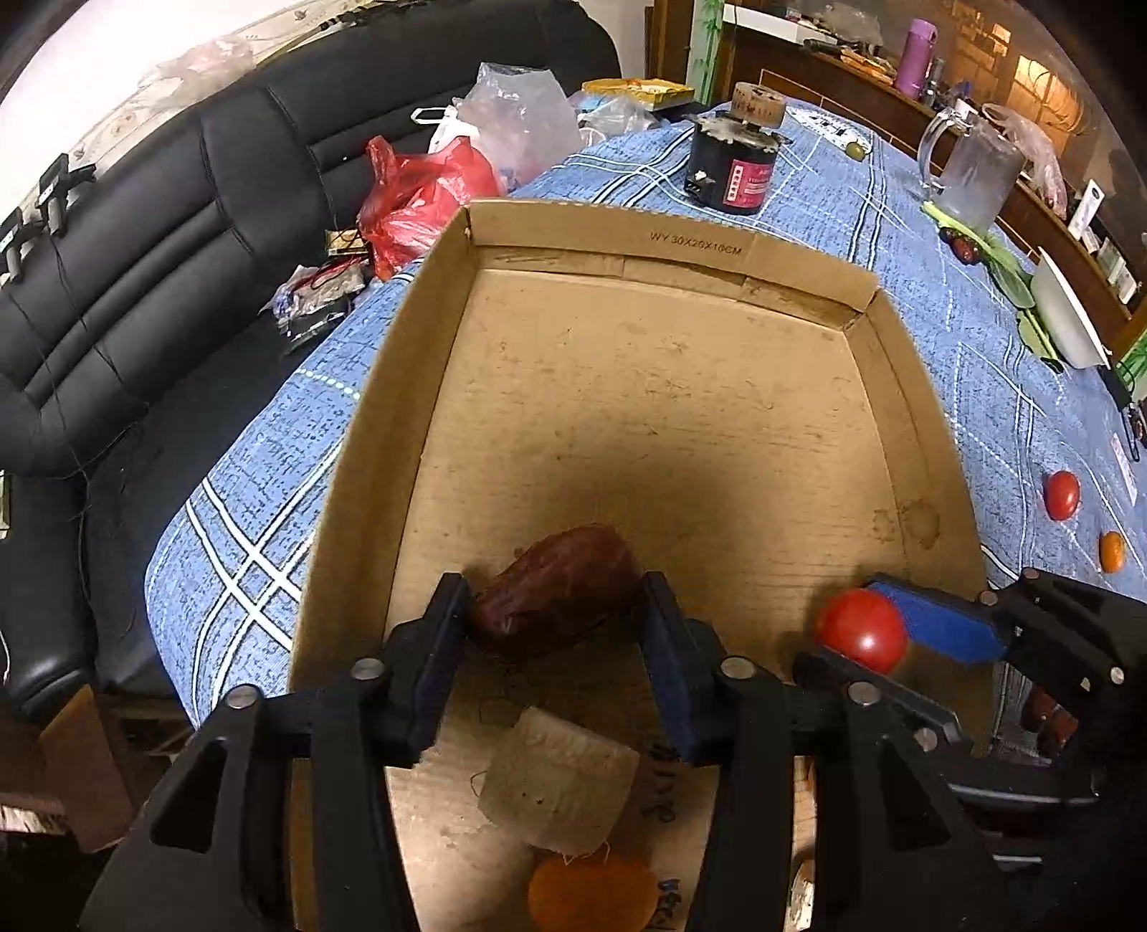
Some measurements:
If the picture were reflected across its vertical centre line, is the tomato at (862, 626) then to the left or right of the dark brown fruit at (579, 577)? Left.
Would a robot that believes the tomato at (862, 626) is further left than the dark brown fruit at (579, 577) in this view be mistaken? Yes.
